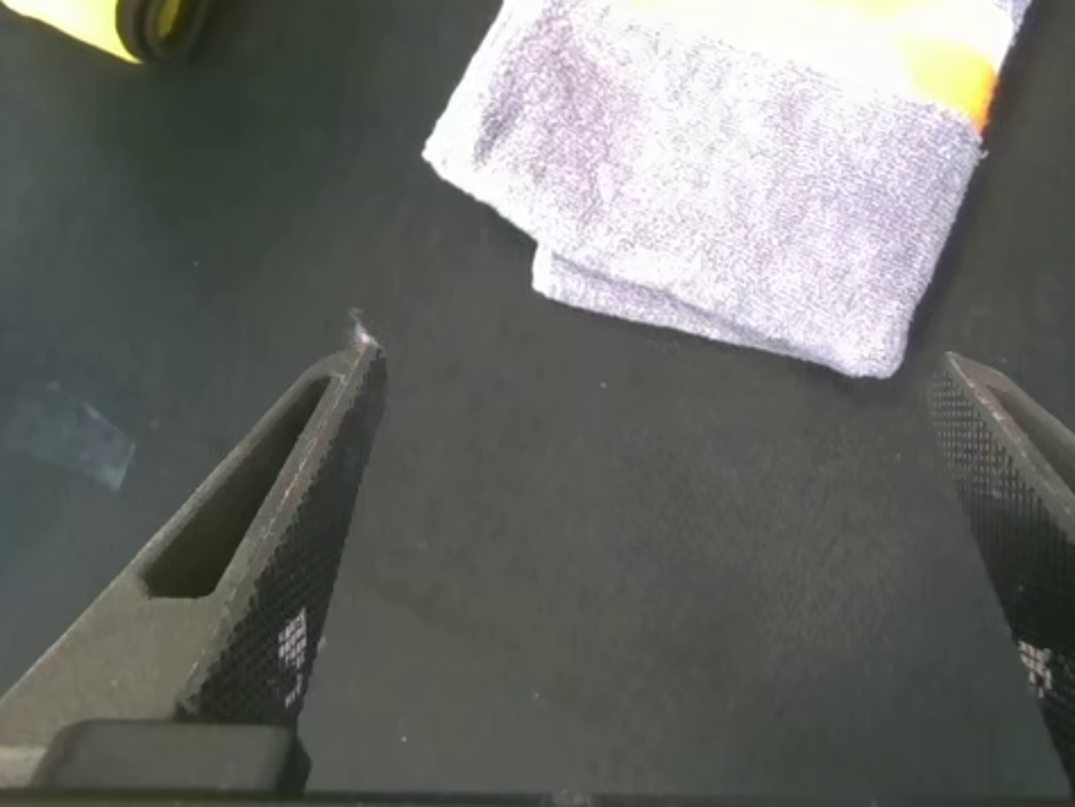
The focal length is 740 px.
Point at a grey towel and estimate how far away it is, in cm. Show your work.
Position in the image: (733, 162)
Endpoints: (471, 65), (966, 190)
Size in the image = sqrt((966 - 471)**2 + (190 - 65)**2) = 511 px
Actual size ~ 16.7 cm
Depth = focal length * actual size / size in the image = 740 * 16.7 / 511 = 24.2 cm
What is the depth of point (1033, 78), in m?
0.272
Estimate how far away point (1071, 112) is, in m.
0.270
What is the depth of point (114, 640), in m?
0.076
